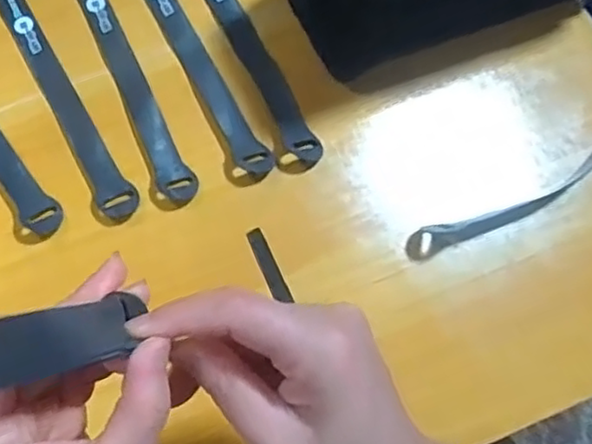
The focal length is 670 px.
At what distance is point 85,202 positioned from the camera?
0.40 meters

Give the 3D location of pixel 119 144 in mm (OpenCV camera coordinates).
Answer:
(-115, -50, 418)

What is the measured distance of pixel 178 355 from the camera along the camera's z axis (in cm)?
25.8

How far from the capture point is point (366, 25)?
1.311ft

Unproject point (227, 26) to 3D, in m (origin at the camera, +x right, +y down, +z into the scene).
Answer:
(-0.049, -0.136, 0.460)

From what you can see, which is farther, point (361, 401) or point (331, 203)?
point (331, 203)

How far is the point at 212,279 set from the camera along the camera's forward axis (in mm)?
397

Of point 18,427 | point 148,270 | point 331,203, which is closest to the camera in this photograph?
point 18,427

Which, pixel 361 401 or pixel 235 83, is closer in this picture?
pixel 361 401

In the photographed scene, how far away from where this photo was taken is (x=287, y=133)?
0.43 meters

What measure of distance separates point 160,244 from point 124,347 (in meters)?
0.16

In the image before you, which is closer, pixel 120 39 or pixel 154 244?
pixel 154 244

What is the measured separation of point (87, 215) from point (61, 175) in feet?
0.11

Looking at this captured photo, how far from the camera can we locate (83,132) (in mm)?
417

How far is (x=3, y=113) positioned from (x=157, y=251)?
14.2cm

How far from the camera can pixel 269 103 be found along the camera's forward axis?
0.44 meters

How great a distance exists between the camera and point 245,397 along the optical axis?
256mm

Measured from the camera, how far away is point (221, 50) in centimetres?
45.1

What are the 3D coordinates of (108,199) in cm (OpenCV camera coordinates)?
(-11.6, -1.4, 39.9)

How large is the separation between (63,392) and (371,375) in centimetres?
11.9

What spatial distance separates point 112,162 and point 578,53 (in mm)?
325

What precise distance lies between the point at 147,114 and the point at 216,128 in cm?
4.6

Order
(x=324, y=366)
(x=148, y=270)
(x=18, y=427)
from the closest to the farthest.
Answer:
(x=18, y=427) < (x=324, y=366) < (x=148, y=270)
